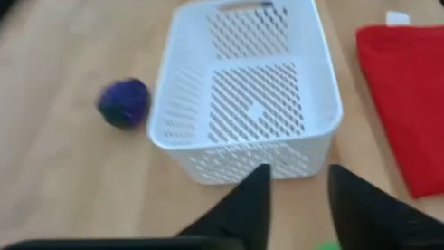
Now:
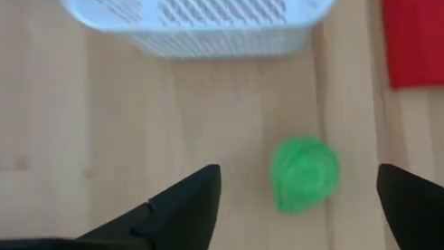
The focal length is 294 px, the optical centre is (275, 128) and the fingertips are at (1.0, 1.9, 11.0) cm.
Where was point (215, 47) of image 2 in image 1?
[251, 165]
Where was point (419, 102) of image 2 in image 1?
[443, 209]
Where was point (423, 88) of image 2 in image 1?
[443, 196]
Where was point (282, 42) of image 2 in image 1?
[306, 155]
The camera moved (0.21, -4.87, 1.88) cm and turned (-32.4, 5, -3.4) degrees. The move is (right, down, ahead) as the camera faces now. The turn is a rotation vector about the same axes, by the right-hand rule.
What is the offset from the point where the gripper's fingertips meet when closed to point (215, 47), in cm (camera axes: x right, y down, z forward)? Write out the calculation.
Match in image 1: (251, 165)
Lens distortion: small
Without the rotation = (251, 165) rotated by (32.4, -5, 3.4) degrees = (224, -14)
Parallax in y = -14 − 47 = -61 px
Pixels from centre = -14 − 128 = -142 px
Depth = (focal length × move down − pixels from centre × move ahead) ÷ parallax = (294 × (-4.87) − (-142) × 1.88) ÷ (-61) = (-1431.78 − (-266.96)) ÷ (-61) = -1164.82 ÷ (-61) = 19.1 cm
Right of the camera = (x − centre x) × depth ÷ focal length = (215 − 275) × 19.1 ÷ 294 = -3.9 cm
Down from the camera = (y − centre y) × depth ÷ focal length = (47 − 128) × 19.1 ÷ 294 = -5.3 cm
Offset = (right, down, depth) − fingertips = (-3.9, -5.3, 19.1) − (1.0, 1.9, 11.0) = (-4.9, -7.2, 8.1) cm
Between the fingers? no
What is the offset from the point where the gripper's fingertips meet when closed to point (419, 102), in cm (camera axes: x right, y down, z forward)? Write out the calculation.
Match in image 1: (443, 209)
Lens distortion: small
Without the rotation = (443, 209) rotated by (32.4, -5, 3.4) degrees = (410, 47)
Parallax in y = 47 − 102 = -55 px
Pixels from centre = 47 − 128 = -81 px
Depth = (focal length × move down − pixels from centre × move ahead) ÷ parallax = (294 × (-4.87) − (-81) × 1.88) ÷ (-55) = (-1431.78 − (-152.28)) ÷ (-55) = -1279.5 ÷ (-55) = 23.3 cm
Right of the camera = (x − centre x) × depth ÷ focal length = (419 − 275) × 23.3 ÷ 294 = 11.4 cm
Down from the camera = (y − centre y) × depth ÷ focal length = (102 − 128) × 23.3 ÷ 294 = -2.1 cm
Offset = (right, down, depth) − fingertips = (11.4, -2.1, 23.3) − (1.0, 1.9, 11.0) = (10.4, -4.0, 12.3) cm
Between the fingers? no
